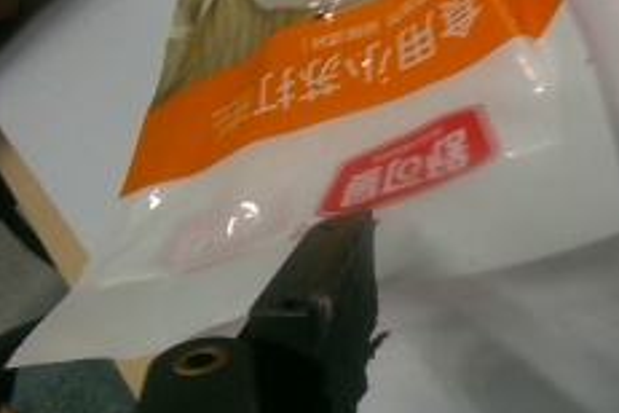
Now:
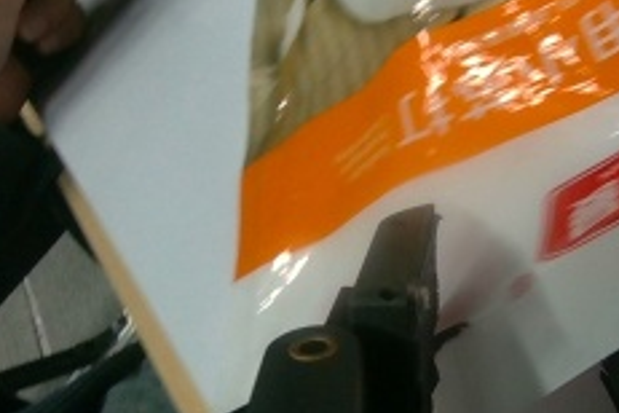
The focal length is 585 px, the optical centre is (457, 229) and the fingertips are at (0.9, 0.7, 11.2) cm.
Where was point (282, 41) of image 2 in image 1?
[201, 6]
